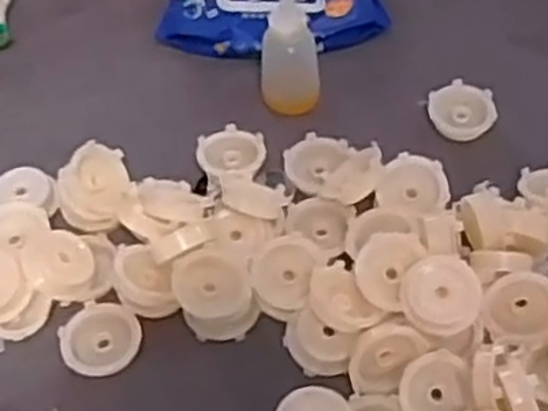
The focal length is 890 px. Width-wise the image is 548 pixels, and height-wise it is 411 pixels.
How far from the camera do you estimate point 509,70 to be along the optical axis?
0.800 m

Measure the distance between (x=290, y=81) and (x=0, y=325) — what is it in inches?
11.69

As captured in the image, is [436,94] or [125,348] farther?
[436,94]

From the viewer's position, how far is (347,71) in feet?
2.676

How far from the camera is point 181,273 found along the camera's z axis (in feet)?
2.044

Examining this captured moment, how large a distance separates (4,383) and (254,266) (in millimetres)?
192

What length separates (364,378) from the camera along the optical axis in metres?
0.594

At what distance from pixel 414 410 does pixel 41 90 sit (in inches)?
16.60

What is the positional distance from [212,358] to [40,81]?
30.8 cm

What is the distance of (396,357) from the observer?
599 millimetres

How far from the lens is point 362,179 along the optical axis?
663mm

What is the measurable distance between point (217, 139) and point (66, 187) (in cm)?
12.7

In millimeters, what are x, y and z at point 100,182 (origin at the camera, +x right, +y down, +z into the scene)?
(-131, -18, 684)

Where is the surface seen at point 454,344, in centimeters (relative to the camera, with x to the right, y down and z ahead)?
(12.4, 9.6, 60.5)

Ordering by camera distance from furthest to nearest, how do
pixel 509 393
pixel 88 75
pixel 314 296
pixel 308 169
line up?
1. pixel 88 75
2. pixel 308 169
3. pixel 314 296
4. pixel 509 393

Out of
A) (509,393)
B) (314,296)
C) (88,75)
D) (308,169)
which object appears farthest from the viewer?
(88,75)

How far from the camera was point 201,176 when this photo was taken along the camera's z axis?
69.4 centimetres

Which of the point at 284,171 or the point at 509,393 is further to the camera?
the point at 284,171

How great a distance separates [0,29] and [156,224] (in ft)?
0.971

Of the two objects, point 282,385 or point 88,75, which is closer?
point 282,385

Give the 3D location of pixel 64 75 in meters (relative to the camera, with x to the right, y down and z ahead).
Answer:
(-0.181, -0.113, 0.785)

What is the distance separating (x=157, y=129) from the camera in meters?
0.764

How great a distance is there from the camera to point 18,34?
81.3cm
